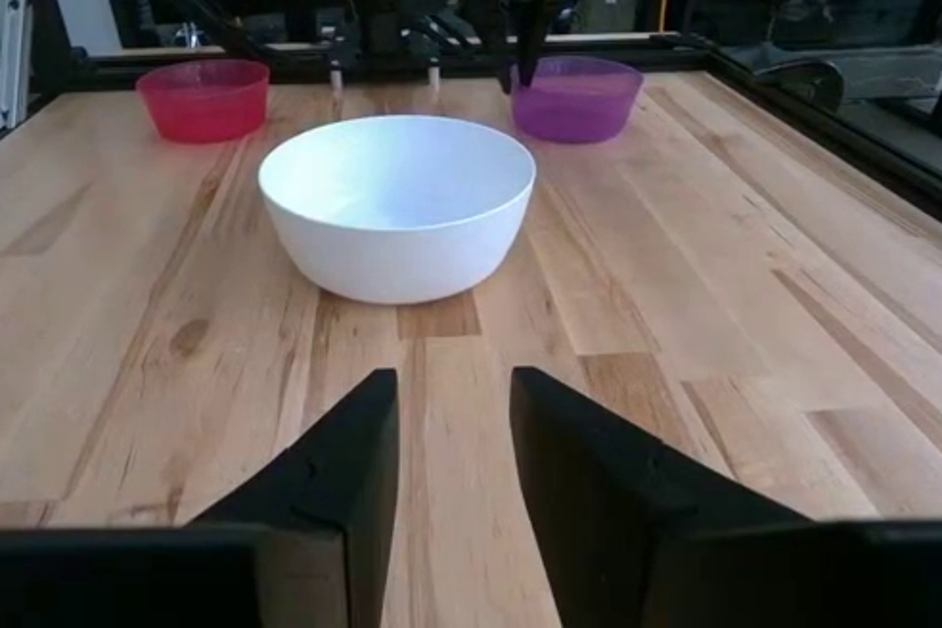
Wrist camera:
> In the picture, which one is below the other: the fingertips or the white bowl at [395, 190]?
the fingertips
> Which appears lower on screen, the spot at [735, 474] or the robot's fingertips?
the spot at [735, 474]
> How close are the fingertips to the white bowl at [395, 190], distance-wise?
about 333 mm
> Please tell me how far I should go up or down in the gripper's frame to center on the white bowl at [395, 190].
34 mm down
